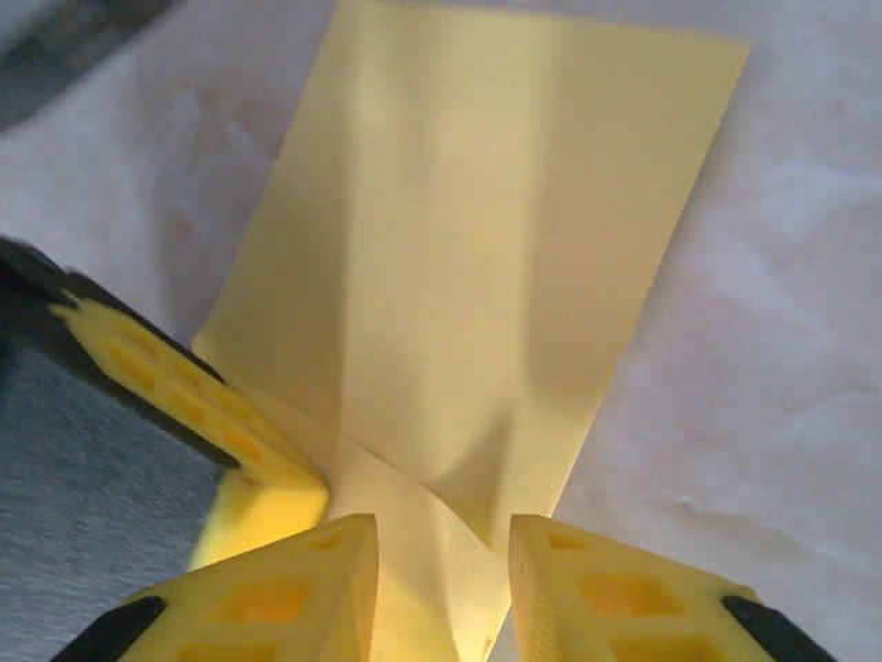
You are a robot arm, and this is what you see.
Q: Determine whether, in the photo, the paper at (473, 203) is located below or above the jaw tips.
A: above
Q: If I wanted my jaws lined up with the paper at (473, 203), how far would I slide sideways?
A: right 0.7 centimeters
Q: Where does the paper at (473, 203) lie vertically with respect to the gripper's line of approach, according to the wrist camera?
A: up 4.7 centimeters
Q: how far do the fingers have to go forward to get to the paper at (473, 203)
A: 5.2 centimeters
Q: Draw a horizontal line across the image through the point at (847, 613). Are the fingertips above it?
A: yes
